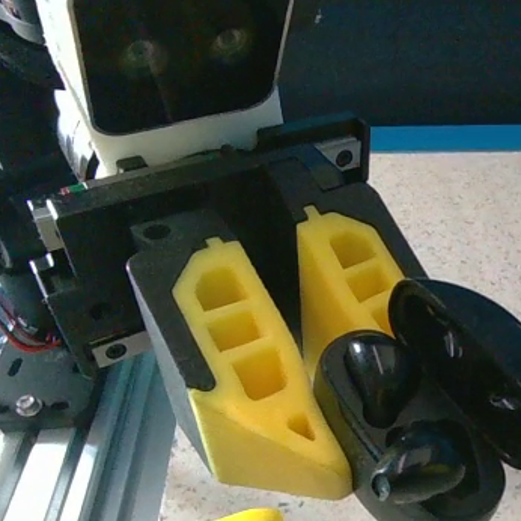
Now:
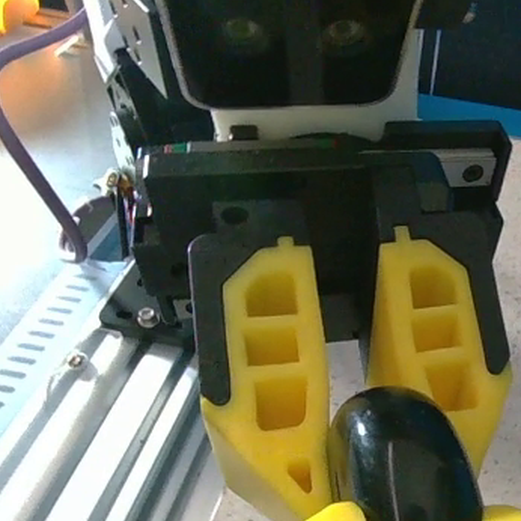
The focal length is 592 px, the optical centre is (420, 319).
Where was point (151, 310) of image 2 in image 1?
[30, 397]
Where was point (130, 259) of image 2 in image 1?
out of view
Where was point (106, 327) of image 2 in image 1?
out of view
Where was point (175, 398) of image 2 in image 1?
[78, 480]
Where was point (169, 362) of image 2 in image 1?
[63, 445]
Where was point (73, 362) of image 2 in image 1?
out of view
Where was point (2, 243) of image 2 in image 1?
out of view
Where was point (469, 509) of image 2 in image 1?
on the gripper
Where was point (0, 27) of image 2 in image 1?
out of view
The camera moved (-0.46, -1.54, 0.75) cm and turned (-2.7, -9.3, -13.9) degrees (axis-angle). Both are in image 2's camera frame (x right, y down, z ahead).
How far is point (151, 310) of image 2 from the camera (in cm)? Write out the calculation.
Match in image 1: (30, 397)
Lens distortion: too large to triangulate
Estimated depth ≈ 38.8 cm
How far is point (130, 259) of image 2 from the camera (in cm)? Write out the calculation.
Match in image 1: out of view, so can't triangulate
Estimated depth ≈ 44.4 cm
